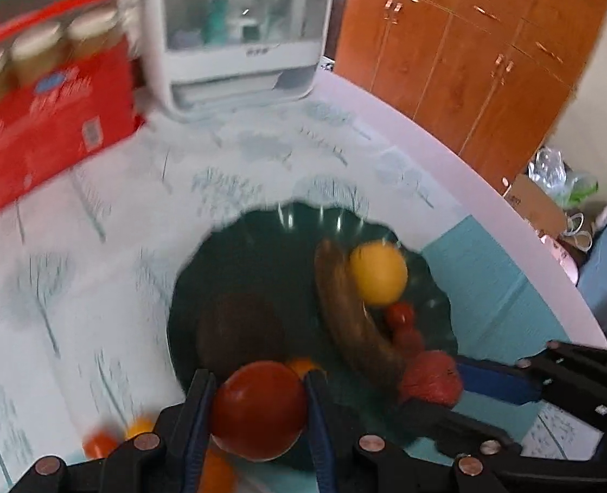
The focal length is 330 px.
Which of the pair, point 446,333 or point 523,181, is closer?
point 446,333

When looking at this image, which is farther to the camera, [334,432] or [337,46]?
[337,46]

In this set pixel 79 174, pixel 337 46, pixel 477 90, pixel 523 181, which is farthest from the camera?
pixel 337 46

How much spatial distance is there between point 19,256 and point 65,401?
7.00 inches

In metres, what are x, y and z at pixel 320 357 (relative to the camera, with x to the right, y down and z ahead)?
(0.015, 0.087, 0.254)

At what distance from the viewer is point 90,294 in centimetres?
25.4

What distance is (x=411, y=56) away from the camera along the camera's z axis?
5.310 ft

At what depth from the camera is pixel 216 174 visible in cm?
37.0

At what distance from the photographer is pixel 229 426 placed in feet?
0.30

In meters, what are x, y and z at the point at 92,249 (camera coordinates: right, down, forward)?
(-0.206, -0.003, 0.282)

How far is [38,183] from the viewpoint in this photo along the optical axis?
1.039ft

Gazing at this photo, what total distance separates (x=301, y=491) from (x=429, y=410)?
0.448ft

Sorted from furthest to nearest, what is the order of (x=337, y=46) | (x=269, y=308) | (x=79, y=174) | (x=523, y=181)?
(x=337, y=46) → (x=523, y=181) → (x=79, y=174) → (x=269, y=308)

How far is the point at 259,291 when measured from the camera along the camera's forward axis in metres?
0.28

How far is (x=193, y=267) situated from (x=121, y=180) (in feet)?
0.58

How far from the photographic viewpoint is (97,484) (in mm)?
51

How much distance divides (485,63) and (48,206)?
71.56 inches

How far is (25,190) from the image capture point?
11.99 inches

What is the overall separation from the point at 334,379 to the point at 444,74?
1829mm

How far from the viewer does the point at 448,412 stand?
0.12 m

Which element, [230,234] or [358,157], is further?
[358,157]

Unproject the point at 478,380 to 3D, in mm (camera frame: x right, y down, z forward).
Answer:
(91, 62, 142)

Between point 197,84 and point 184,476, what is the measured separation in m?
0.45
